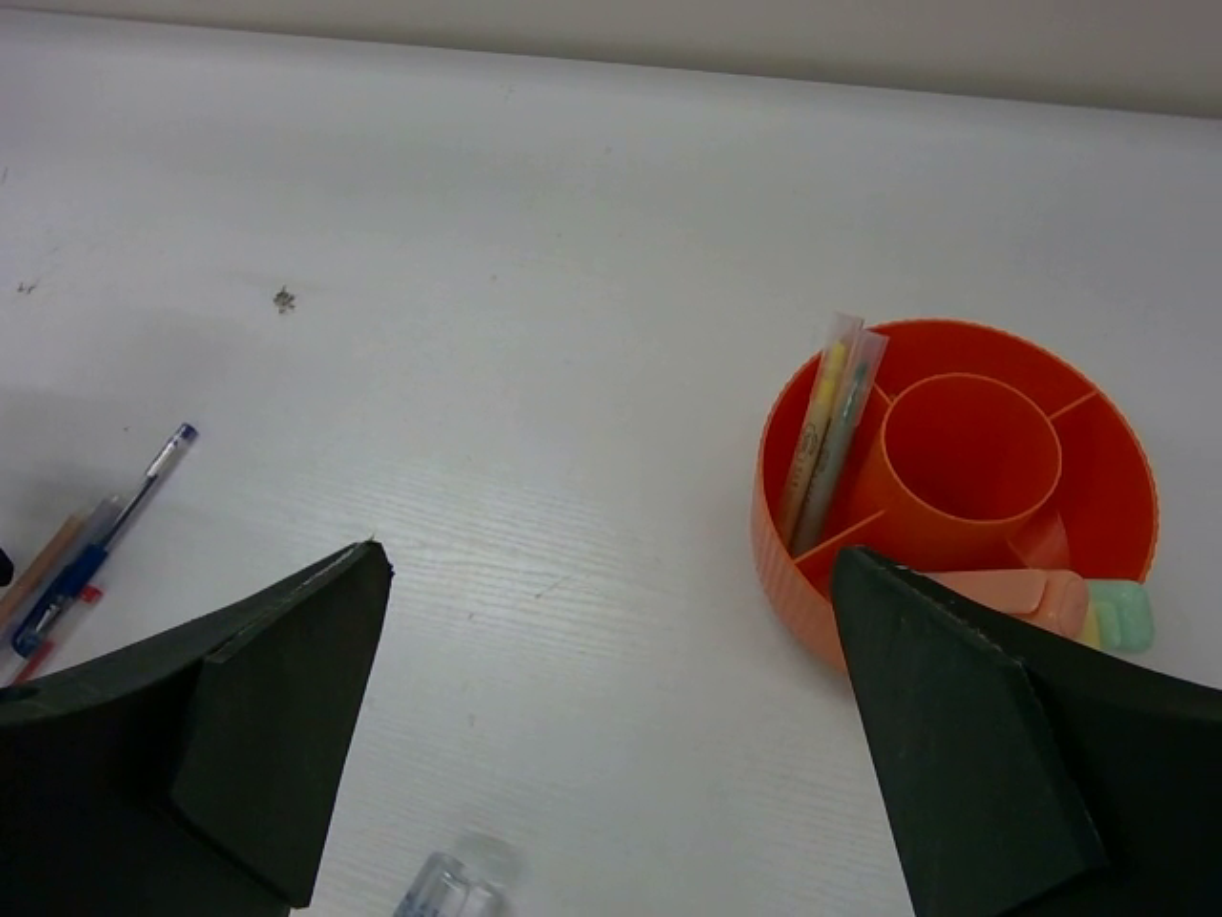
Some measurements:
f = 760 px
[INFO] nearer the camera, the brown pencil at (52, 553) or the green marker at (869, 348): The green marker
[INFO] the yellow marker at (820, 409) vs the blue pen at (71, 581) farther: The blue pen
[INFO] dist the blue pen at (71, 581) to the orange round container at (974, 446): 45.5 cm
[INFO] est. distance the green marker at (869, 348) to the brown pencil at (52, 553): 44.2 cm
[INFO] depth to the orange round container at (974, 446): 30.0 cm
